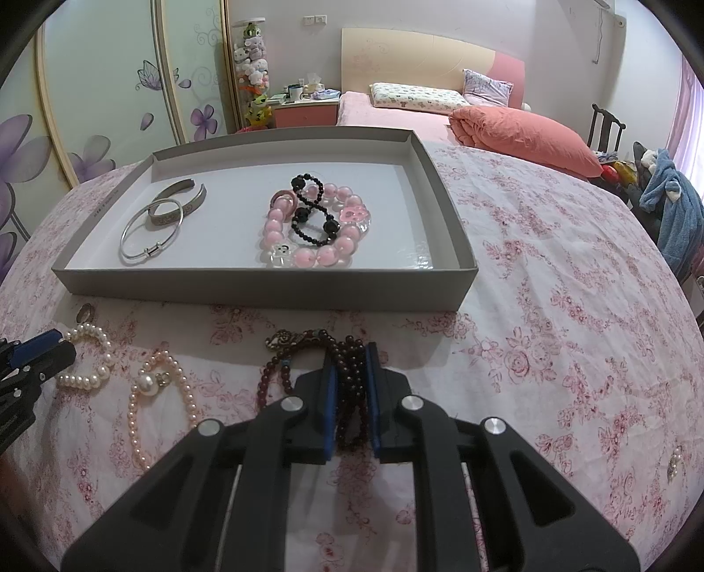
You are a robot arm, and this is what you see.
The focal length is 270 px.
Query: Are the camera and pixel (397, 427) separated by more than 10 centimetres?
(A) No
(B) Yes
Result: A
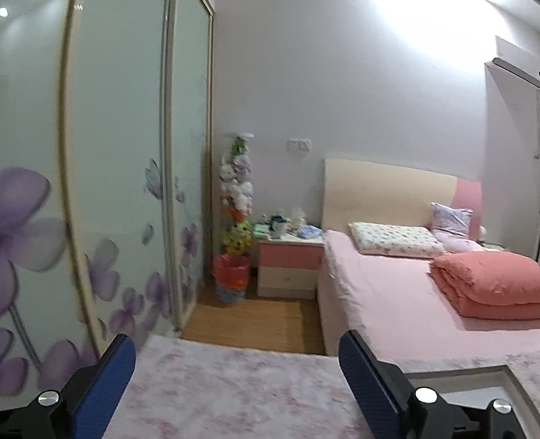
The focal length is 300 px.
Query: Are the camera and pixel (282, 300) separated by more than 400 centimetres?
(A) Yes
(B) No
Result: B
